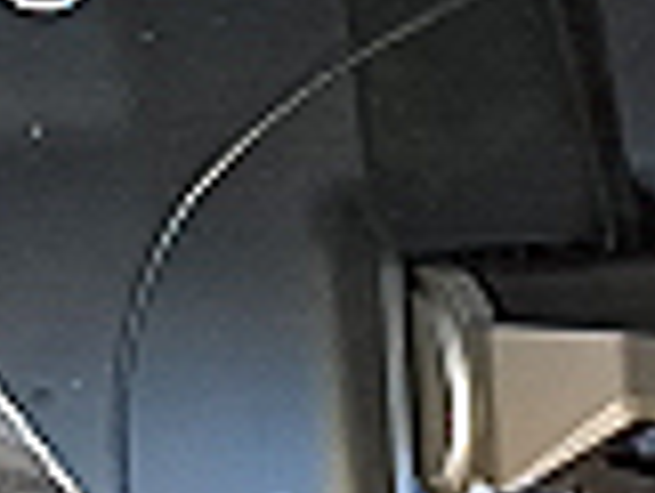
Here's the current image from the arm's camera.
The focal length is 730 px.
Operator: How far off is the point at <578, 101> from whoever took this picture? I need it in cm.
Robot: 51.6 centimeters.
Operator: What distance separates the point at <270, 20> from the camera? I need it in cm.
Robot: 43.8 centimeters.
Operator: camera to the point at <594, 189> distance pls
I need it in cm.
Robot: 50.0 centimeters.
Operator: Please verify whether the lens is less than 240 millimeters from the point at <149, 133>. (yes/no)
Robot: No.
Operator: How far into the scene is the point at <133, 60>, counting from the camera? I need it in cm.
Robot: 41.3 centimeters.
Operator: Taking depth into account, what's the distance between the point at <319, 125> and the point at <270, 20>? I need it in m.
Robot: 0.071 meters.
